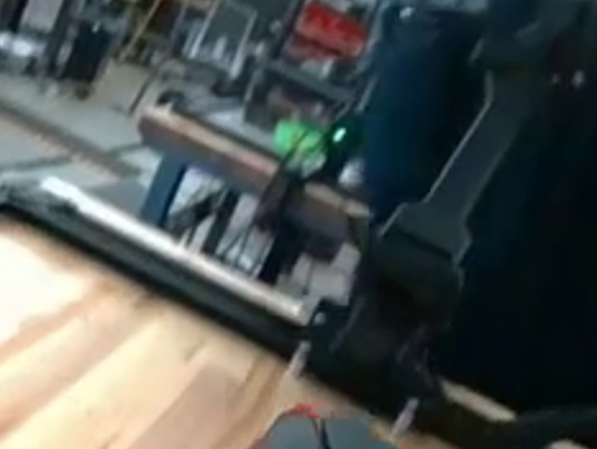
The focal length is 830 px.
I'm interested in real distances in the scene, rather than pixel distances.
| Euclidean distance pixel column 588, row 44 to pixel column 426, row 327 | 35 centimetres |
| range to pixel column 426, row 327 | 75 centimetres |
| pixel column 465, row 6/pixel column 60, row 139 farther from lens | Pixel column 60, row 139 |
| pixel column 588, row 44 observed depth | 45 centimetres |
